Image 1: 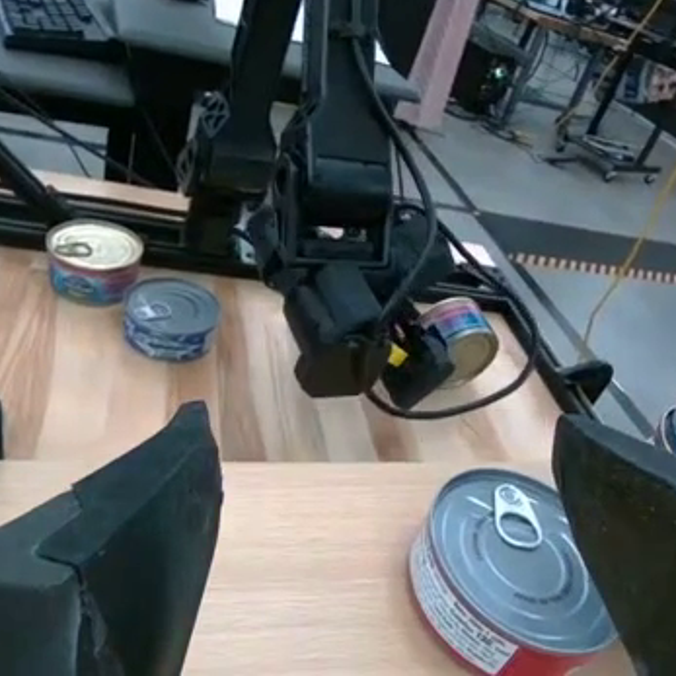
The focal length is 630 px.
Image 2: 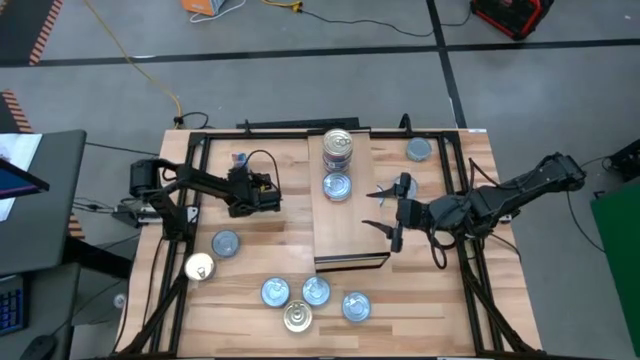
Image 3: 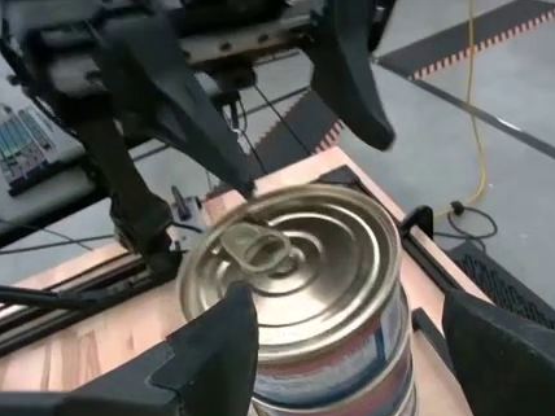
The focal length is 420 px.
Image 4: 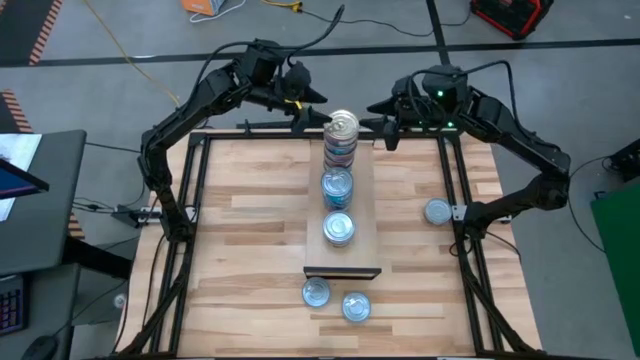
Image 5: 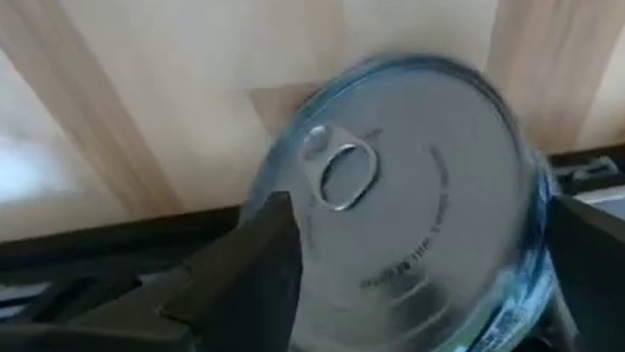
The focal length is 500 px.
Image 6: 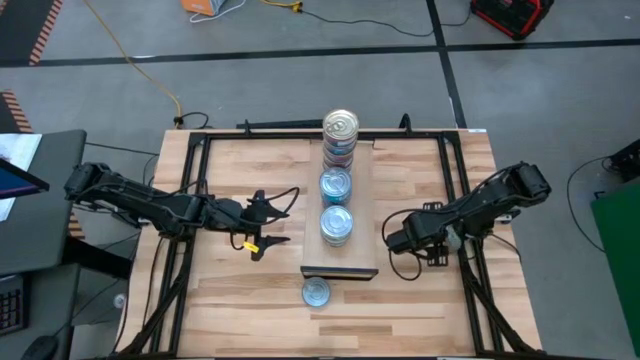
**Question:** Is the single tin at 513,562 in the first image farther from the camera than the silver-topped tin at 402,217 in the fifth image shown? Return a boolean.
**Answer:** true

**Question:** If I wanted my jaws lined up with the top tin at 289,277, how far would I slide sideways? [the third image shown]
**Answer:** left 0.02 m

